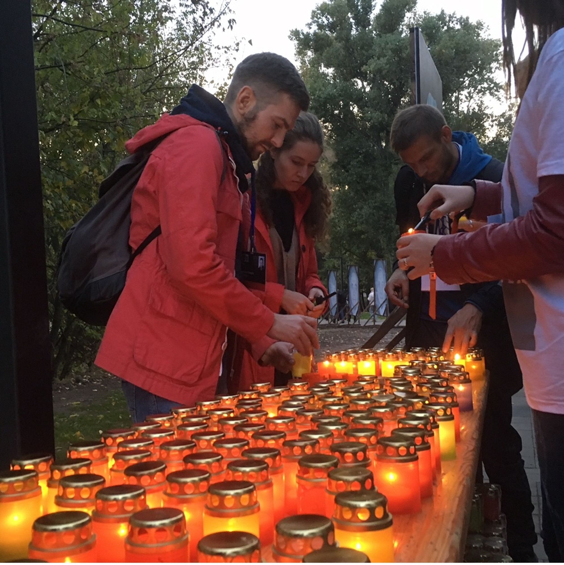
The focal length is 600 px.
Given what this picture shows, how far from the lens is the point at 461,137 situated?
3.52 meters

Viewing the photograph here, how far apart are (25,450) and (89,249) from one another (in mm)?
726

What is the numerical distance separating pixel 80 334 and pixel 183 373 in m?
9.41

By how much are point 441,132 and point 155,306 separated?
79.7 inches

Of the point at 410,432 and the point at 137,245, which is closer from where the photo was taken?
the point at 410,432

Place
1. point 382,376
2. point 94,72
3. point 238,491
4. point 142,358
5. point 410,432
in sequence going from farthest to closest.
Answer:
point 94,72
point 382,376
point 142,358
point 410,432
point 238,491

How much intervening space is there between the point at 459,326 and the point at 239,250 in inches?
48.3

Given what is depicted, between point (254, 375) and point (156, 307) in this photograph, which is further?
point (254, 375)

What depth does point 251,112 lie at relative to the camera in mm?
2434

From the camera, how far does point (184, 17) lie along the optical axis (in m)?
9.06

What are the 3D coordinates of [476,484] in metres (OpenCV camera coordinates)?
(0.90, 0.93, 2.77)

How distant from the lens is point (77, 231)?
7.34 feet

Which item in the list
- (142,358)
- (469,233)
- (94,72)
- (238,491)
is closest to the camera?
(238,491)

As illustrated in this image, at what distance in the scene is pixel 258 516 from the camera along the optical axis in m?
0.92

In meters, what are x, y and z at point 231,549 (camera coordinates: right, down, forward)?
(-0.06, 0.34, 0.77)

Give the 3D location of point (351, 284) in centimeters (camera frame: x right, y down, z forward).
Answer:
(239, 6, 2058)

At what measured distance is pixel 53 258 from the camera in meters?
9.41

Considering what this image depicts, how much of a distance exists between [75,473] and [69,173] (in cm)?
653

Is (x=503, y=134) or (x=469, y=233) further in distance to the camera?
(x=503, y=134)

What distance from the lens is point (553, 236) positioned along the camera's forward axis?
4.51ft

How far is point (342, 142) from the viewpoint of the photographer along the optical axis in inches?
895

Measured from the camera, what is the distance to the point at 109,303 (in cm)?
218

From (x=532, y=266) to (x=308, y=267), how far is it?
2088 mm
